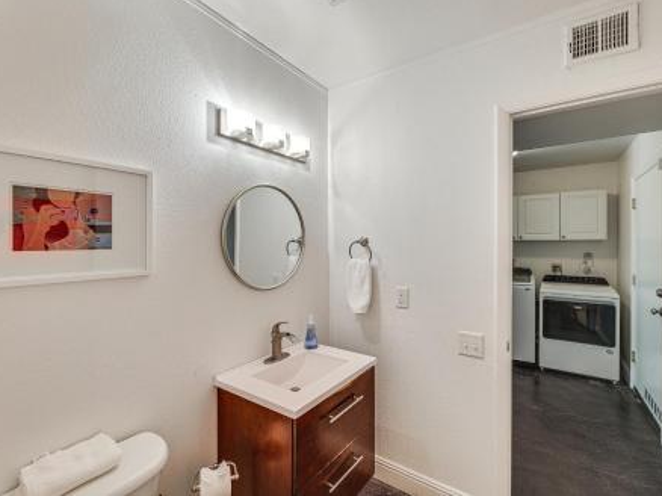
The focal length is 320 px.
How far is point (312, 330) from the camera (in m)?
1.80
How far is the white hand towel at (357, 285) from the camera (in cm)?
187.2
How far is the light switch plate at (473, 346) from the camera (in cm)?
159.3
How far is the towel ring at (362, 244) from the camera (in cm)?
190.9
